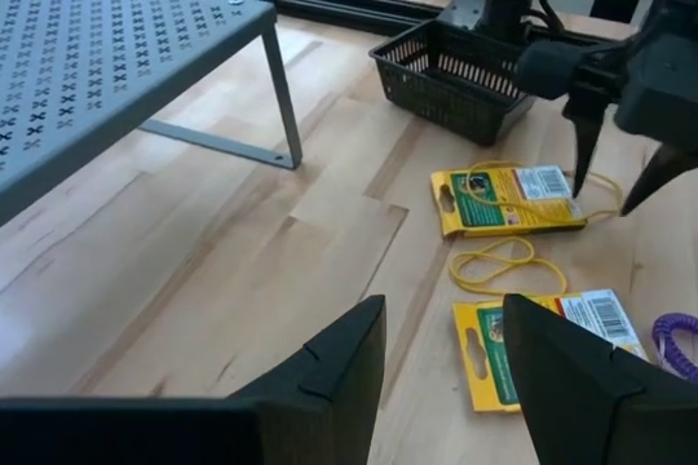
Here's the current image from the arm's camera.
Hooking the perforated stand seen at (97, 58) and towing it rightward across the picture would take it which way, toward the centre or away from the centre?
toward the centre
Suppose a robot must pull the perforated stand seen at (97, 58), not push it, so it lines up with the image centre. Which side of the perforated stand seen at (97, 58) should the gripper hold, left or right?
right
